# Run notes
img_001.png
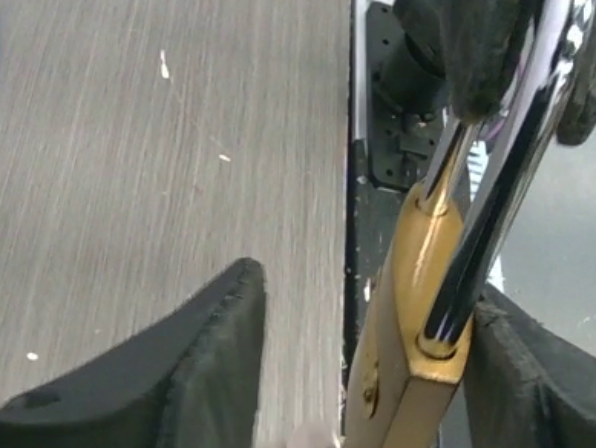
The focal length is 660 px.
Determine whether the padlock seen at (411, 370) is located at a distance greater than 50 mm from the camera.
Yes
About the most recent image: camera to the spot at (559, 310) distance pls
534 mm
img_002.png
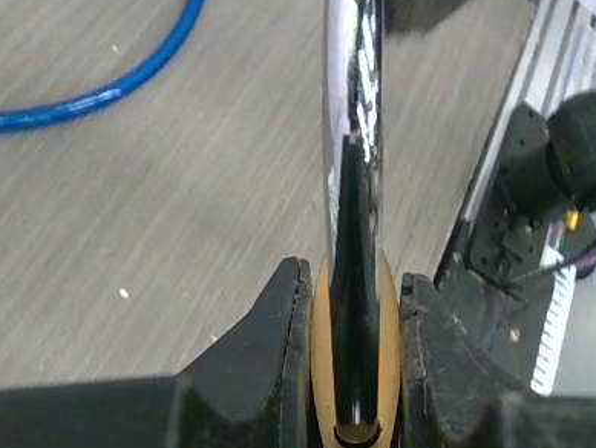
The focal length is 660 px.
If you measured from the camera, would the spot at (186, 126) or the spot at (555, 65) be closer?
The spot at (186, 126)
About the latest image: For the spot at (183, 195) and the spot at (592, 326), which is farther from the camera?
The spot at (592, 326)
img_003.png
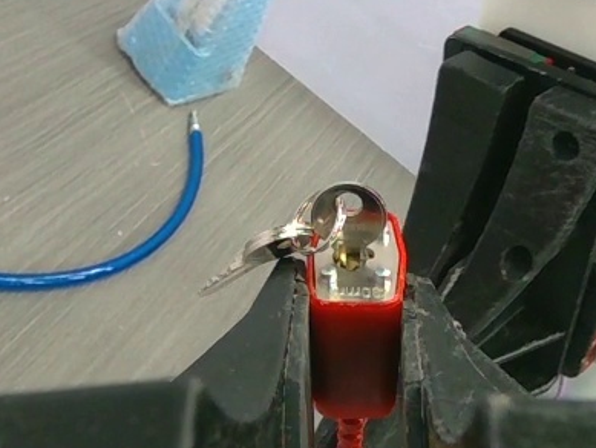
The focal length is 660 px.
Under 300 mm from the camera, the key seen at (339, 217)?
Yes
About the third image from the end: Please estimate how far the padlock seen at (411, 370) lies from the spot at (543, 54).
57 mm
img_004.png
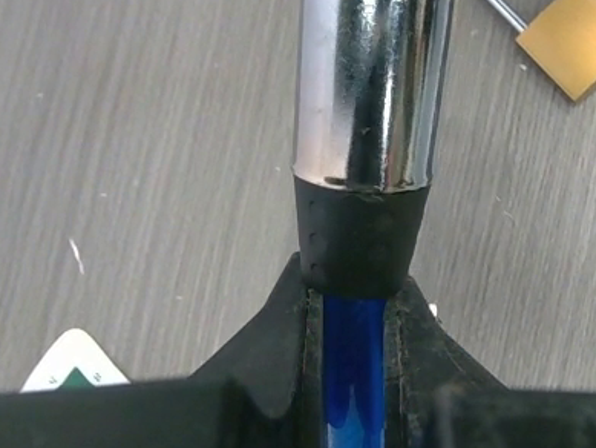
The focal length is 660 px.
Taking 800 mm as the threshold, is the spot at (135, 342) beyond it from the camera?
No
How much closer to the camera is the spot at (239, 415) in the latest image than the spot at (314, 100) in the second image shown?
494 mm
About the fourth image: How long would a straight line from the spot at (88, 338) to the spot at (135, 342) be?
34 mm
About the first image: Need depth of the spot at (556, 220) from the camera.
579 mm
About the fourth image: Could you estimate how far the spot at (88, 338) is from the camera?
426 mm
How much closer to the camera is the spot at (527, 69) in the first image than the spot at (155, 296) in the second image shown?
340 mm
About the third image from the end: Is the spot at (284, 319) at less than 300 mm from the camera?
Yes
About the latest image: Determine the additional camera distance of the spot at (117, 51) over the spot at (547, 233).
119 mm
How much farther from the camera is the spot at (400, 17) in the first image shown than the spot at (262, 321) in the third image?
376 mm
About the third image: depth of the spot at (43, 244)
555 mm
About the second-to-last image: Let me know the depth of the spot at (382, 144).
880 mm
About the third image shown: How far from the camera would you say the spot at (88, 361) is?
514 mm
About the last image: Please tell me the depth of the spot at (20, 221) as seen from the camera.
458 mm
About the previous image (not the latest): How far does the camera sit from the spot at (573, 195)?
154 mm
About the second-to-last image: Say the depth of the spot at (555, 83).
162 mm
